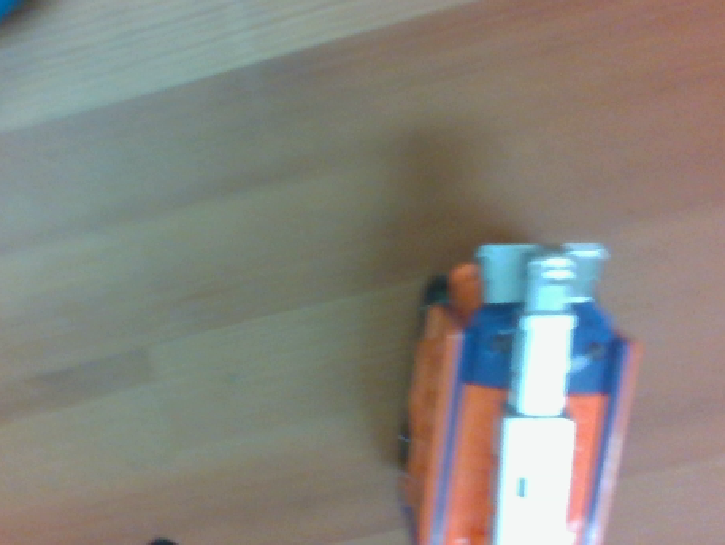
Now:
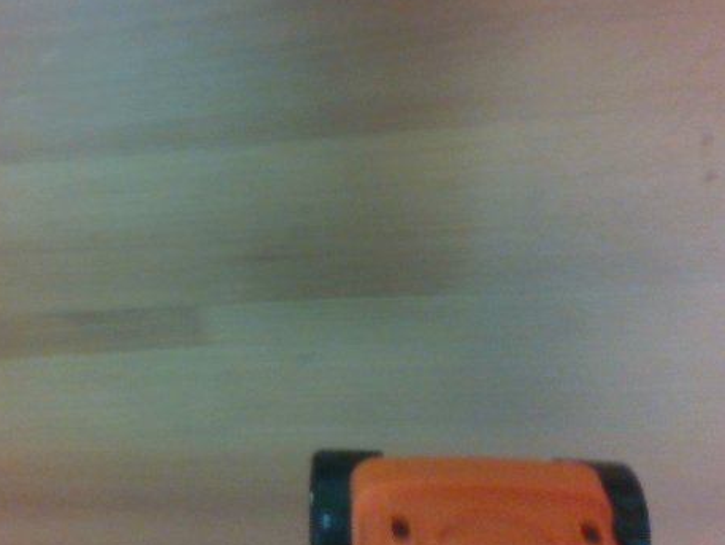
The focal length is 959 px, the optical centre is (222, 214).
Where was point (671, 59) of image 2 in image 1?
[476, 170]
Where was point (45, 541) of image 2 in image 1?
out of view
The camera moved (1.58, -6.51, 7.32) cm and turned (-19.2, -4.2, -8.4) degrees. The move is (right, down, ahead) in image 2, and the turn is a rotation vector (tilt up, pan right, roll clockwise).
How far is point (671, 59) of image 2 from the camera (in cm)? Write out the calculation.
Match in image 1: (476, 170)
Lens distortion: small
With the camera's turn undone = (476, 170) rotated by (19.2, 4.2, 8.4) degrees = (603, -126)
Parallax in y = -126 − 59 = -185 px
Pixels from centre = -126 − 214 = -340 px
Depth = (focal length × move down − pixels from centre × move ahead) / parallax = (959 × (-6.51) − (-340) × 7.32) / (-185) = (-6243.09 − (-2488.8)) / (-185) = -3754.29 / (-185) = 20.3 cm
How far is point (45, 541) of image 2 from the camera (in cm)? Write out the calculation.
Match in image 1: out of view, so can't triangulate
Depth ≈ 29.1 cm
